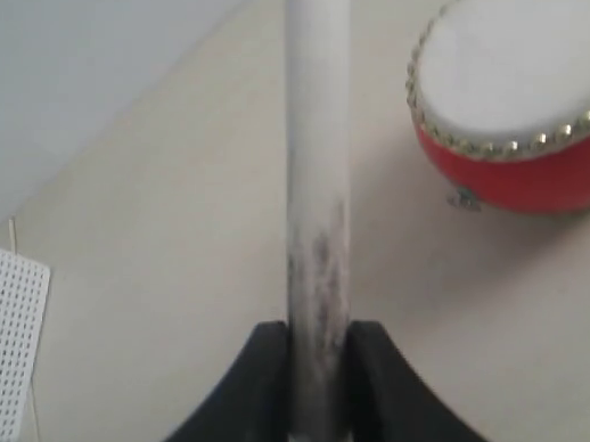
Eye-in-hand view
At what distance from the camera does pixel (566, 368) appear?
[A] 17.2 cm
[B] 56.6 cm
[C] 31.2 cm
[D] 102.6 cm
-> [C] 31.2 cm
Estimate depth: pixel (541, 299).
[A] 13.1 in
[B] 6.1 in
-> [A] 13.1 in
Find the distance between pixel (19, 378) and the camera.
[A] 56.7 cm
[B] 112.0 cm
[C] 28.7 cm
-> [A] 56.7 cm
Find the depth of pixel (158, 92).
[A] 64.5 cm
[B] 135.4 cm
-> [A] 64.5 cm
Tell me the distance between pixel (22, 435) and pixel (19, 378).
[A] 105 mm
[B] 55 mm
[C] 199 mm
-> [B] 55 mm
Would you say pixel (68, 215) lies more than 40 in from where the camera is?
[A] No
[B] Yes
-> [A] No
